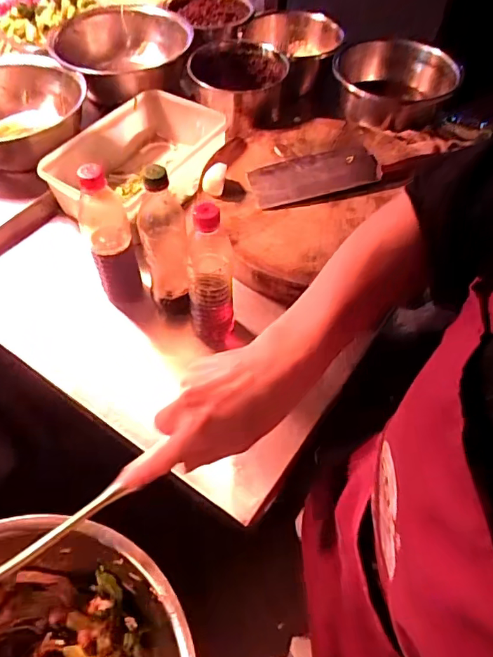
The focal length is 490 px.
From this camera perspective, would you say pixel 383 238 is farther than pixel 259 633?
No

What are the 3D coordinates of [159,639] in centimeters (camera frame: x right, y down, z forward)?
(-7.9, 28.5, 44.5)

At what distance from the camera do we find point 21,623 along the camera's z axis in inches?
17.78

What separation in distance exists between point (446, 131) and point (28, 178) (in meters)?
0.807

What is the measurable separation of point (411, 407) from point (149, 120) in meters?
0.836

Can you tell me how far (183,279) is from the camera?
2.324 feet

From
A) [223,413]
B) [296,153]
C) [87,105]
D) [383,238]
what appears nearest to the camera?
[223,413]

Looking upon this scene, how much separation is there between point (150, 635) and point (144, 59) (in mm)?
1116

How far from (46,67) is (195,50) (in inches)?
11.43

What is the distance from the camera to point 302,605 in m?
1.255

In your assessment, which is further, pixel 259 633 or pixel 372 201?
pixel 259 633

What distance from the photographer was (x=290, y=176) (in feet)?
2.844

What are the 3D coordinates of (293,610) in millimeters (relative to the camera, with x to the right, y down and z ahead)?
(121, 722, 1244)

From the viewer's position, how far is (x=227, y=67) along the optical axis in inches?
40.16

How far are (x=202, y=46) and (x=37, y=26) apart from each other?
393mm

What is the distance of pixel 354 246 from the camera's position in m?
0.410

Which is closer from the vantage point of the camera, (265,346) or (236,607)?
(265,346)

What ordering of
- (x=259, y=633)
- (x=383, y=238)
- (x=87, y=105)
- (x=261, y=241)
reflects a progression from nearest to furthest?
(x=383, y=238) < (x=261, y=241) < (x=87, y=105) < (x=259, y=633)

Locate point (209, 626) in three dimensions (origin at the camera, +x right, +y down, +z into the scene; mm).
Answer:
(-92, 742, 1210)

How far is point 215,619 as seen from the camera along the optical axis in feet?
4.000

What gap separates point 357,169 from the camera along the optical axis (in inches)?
33.74

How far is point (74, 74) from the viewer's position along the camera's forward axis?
0.927 m

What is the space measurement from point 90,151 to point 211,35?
1.344ft
